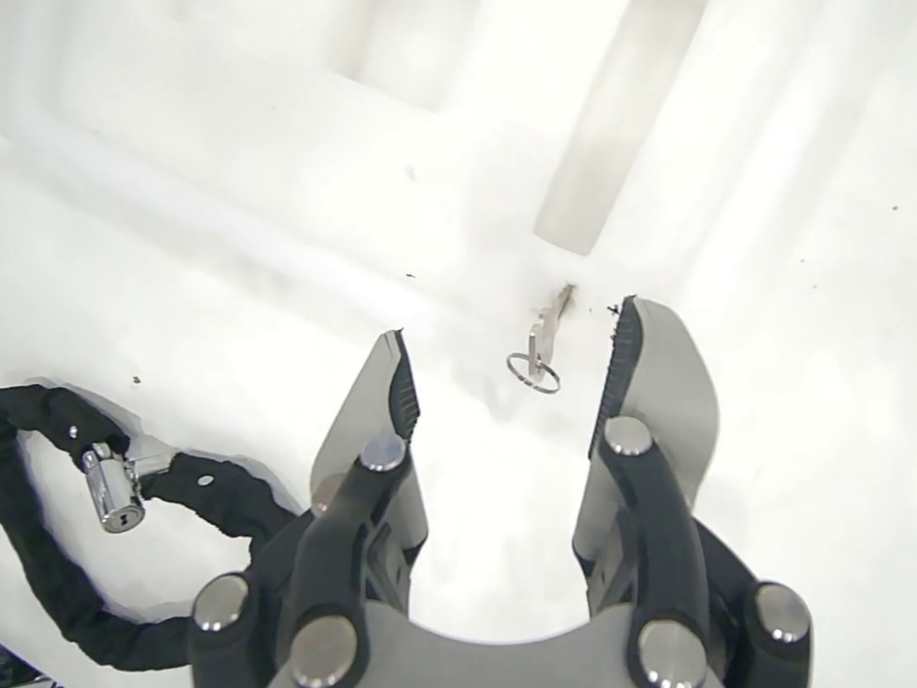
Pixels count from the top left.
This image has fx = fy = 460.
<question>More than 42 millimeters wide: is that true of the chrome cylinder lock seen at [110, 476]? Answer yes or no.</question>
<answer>no</answer>
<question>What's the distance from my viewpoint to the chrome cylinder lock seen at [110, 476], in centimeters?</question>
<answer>22.5 centimeters</answer>
